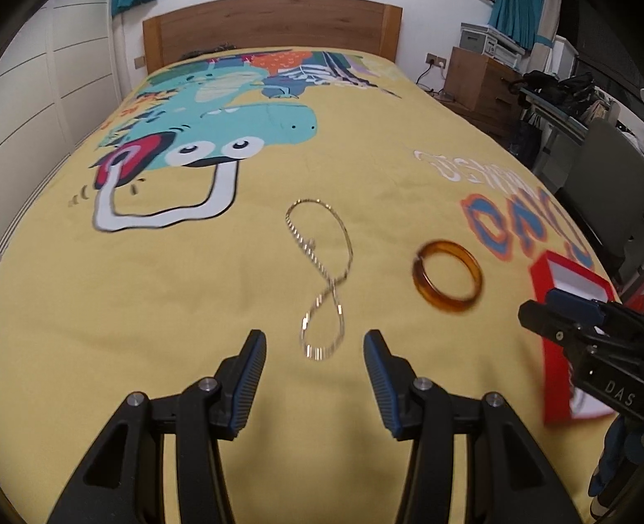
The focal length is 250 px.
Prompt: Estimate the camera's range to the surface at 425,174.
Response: I'd say 0.339 m.

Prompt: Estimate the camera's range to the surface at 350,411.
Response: I'd say 0.151 m.

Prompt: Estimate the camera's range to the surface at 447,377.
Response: I'd say 0.166 m.

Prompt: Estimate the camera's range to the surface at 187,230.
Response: I'd say 0.239 m.

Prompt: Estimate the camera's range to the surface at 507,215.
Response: I'd say 0.301 m.

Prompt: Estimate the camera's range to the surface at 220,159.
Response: I'd say 0.323 m.

